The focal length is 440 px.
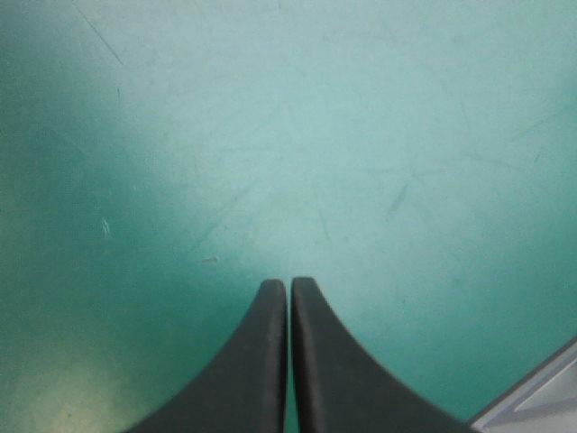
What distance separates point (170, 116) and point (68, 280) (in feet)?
0.304

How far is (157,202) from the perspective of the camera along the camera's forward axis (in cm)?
22.0

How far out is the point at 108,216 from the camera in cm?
21.7

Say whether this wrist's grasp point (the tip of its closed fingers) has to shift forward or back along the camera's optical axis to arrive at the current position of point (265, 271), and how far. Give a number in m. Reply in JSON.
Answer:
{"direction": "forward", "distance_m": 0.095}

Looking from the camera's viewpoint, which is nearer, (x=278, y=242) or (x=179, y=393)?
(x=179, y=393)

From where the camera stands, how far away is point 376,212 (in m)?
0.223

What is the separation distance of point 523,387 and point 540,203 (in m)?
0.089

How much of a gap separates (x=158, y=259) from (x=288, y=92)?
10.7 centimetres

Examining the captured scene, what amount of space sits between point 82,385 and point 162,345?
0.125 ft

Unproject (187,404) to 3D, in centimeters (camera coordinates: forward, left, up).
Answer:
(6.5, 1.4, -3.1)

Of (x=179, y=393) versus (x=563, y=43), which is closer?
(x=179, y=393)

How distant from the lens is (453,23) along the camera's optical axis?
0.248 meters

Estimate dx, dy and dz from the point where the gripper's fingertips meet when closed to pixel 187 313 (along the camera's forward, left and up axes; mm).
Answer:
(89, 47, -24)

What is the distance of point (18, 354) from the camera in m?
0.202

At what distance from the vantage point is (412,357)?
0.687ft

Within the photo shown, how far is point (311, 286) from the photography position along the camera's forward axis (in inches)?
4.34

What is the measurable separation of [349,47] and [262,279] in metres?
0.132

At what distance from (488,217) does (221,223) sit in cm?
13.3

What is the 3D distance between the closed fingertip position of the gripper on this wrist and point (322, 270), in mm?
98

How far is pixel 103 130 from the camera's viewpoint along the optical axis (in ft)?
0.743

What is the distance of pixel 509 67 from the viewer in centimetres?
24.4

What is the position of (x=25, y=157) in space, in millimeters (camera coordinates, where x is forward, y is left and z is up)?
(221, 127, 18)

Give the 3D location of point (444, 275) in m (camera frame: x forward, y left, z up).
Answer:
(0.218, -0.078, -0.040)

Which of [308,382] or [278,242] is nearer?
[308,382]

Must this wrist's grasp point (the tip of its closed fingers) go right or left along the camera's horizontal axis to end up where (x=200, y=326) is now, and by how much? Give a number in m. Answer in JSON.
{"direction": "left", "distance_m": 0.041}
